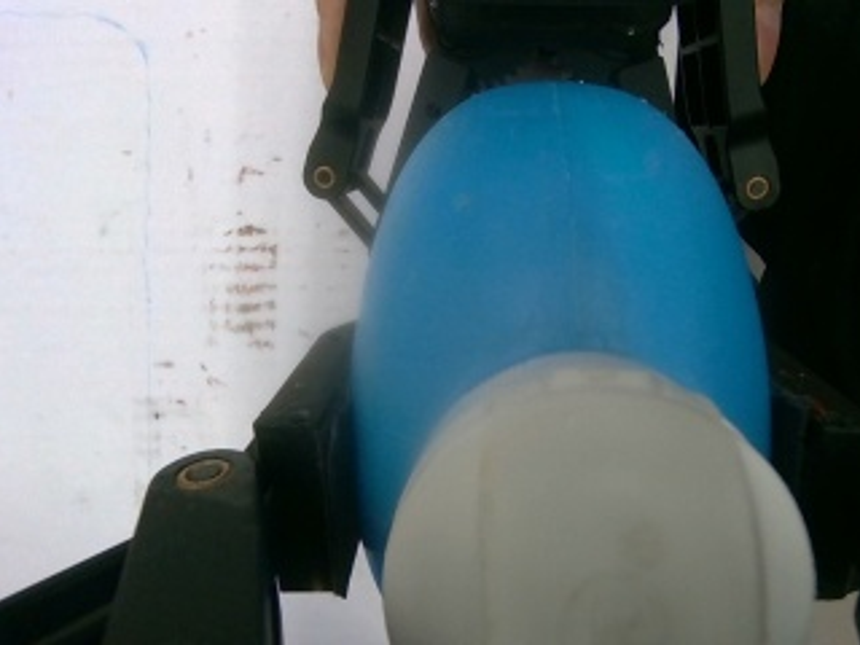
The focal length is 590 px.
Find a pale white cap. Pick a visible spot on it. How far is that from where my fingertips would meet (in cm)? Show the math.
Where the fingertips would meet: pixel (531, 361), depth ≈ 11.4 cm
Pale white cap: pixel (597, 520), depth ≈ 4.5 cm
Forward = object depth - fingertip depth = 4.5 - 11.4 = -6.9 cm
Right of the fingertips ≈ -0.1 cm
Down from the fingertips ≈ 0.8 cm
Total distance = √(forward² + right² + down²) = √((-6.9)² + (-0.1)² + 0.8²) = 6.9 cm
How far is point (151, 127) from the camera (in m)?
0.336
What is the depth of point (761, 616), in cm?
4.5
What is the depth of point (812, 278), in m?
0.423
